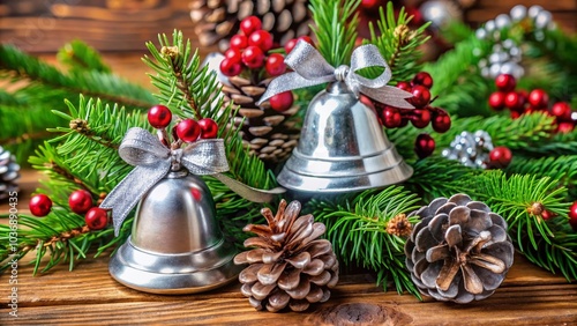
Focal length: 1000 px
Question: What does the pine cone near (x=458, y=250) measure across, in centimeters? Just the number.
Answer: 5.2

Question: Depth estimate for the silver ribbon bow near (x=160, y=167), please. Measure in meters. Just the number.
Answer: 0.517

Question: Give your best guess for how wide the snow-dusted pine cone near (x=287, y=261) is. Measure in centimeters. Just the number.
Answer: 5.1

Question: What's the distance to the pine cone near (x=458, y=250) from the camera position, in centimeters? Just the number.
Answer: 49.7

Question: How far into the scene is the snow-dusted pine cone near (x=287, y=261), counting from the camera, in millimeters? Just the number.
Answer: 499

